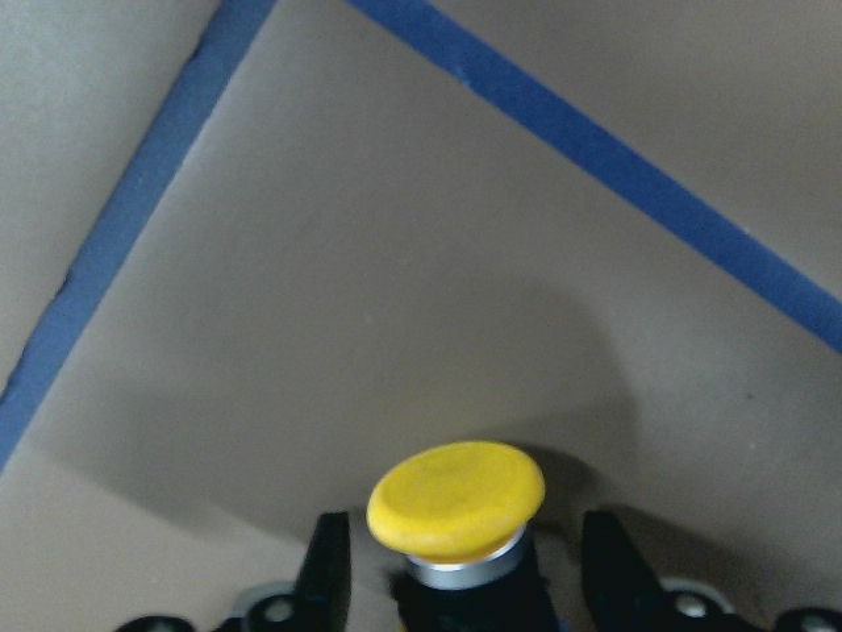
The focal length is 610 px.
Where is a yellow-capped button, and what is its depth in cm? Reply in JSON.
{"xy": [449, 506], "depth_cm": 12.8}
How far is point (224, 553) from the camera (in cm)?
15.8
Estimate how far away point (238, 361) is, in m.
0.150
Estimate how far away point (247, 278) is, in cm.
14.7
